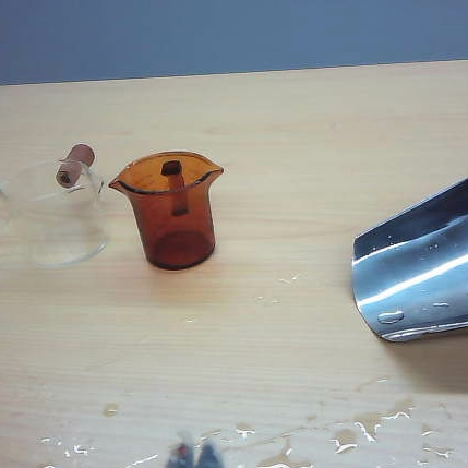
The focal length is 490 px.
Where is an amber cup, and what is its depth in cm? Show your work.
Position in the image: (180, 207)
Opposite edges: (155, 155), (207, 256)
Size in the image = sqrt((207 - 155)^2 + (256 - 155)^2) = 114 px
Real size: about 7.6 cm
Distance from the camera = focal length * real size / size in the image = 490 * 7.6 / 114 = 32.7 cm
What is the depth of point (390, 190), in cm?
39.3
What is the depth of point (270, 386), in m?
0.25
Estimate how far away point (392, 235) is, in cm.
29.9
